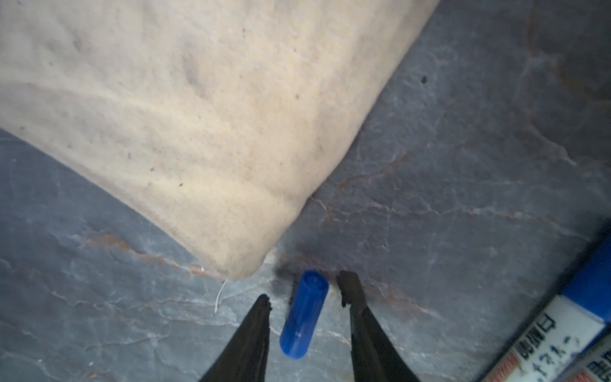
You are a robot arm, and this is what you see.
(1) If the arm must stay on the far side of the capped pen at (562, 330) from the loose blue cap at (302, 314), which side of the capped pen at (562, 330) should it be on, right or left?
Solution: right
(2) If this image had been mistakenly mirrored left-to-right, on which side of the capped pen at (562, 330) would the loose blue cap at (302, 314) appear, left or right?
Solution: right
